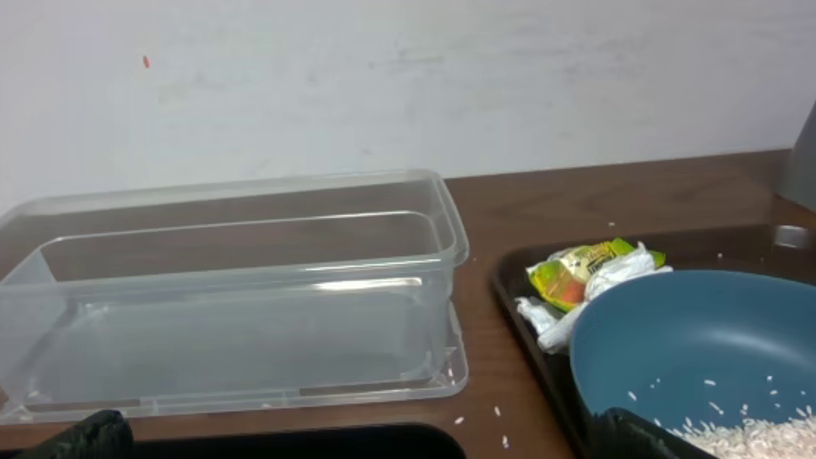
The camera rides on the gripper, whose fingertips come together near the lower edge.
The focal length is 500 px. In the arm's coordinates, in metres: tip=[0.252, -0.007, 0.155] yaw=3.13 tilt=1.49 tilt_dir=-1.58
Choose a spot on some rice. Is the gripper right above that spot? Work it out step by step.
Rice: at (790, 453)
Going straight down, the gripper lands: below the picture
Gap right in the picture ≈ 0.215 m
Gap up in the picture ≈ 0.103 m
Picture right, in the arm's axes = (cos(yaw), sin(yaw)) = (cos(3.13), sin(3.13)) = (-1.000, 0.012)
Picture up, in the arm's axes = (-sin(yaw), cos(yaw)) = (-0.012, -1.000)
Move = gap right · picture right + gap up · picture up = 0.215 · (-1.000, 0.012) + 0.103 · (-0.012, -1.000) = (-0.216, -0.100) m
Goal = tip + move = (0.252, -0.007) + (-0.216, -0.100) = (0.036, -0.107) m
Distance to move = √((-0.216)² + (-0.100)²) = 0.238 m
Lined up (within 0.02 m)? 0.238 ≥ 0.02, so no
